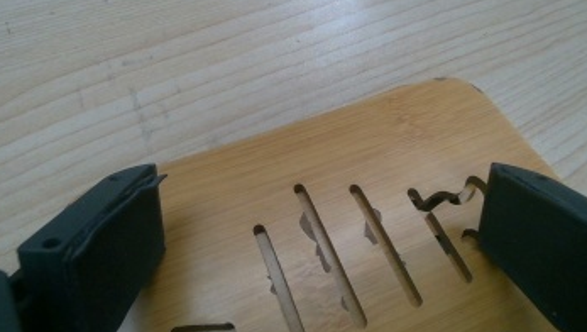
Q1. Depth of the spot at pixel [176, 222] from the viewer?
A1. 103mm

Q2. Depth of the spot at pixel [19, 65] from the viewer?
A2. 144mm

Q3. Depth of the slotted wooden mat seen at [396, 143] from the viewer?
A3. 118mm

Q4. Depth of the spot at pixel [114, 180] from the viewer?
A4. 79mm

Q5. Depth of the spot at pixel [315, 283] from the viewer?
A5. 96mm

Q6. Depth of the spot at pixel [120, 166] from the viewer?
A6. 121mm

